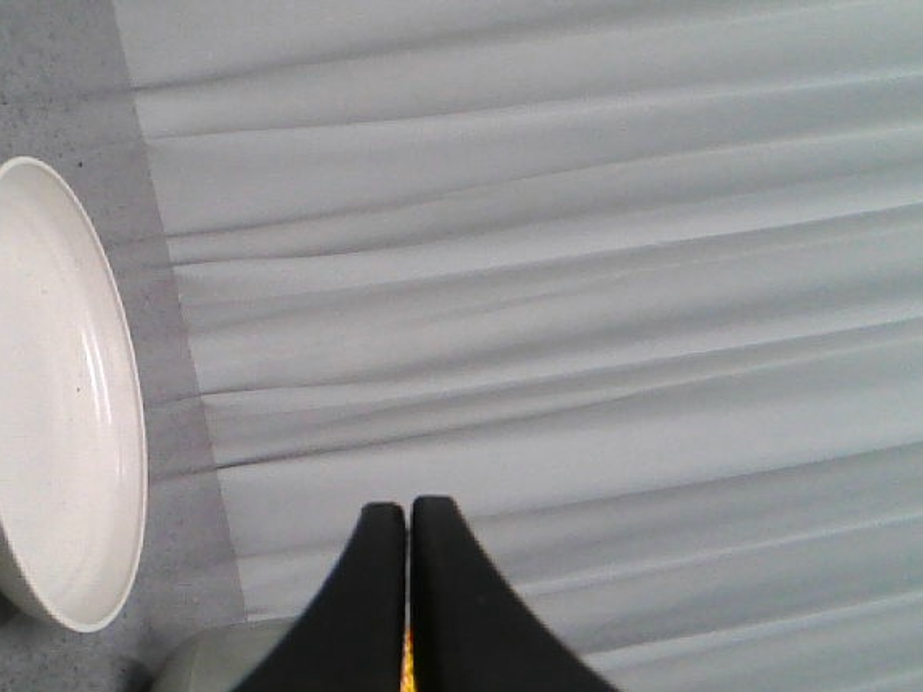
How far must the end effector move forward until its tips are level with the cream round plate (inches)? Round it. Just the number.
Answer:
9
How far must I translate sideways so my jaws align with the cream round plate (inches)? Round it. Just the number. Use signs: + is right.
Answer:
-6
